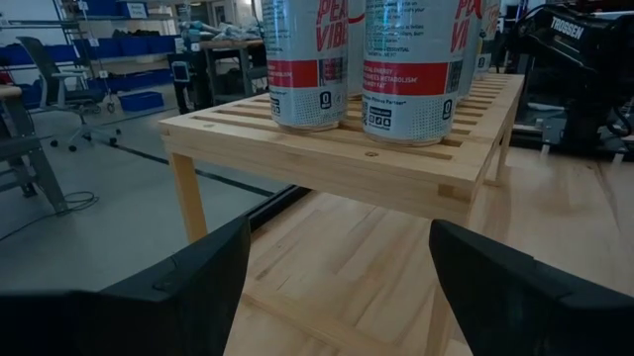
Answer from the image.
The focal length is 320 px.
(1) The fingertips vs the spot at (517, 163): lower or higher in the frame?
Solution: lower
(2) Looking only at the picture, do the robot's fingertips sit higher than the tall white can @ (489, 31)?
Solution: no
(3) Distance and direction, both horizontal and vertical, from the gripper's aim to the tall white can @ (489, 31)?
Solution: right by 7.6 in and up by 3.7 in
